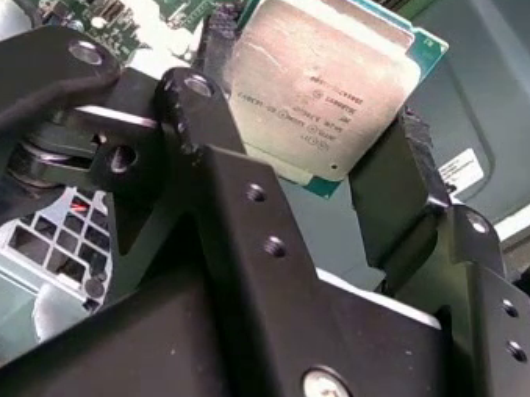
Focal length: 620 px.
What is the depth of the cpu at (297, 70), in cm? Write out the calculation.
Physical span: about 4.3 cm
Edge pixels: (237, 36), (389, 123)
Span in the image = sqrt((389 - 237)^2 + (123 - 36)^2) = 175 px
Depth = focal length * physical span / span in the image = 620 * 4.3 / 175 = 15.2 cm
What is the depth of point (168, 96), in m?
0.11
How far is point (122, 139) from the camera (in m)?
0.11
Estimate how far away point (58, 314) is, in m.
0.31
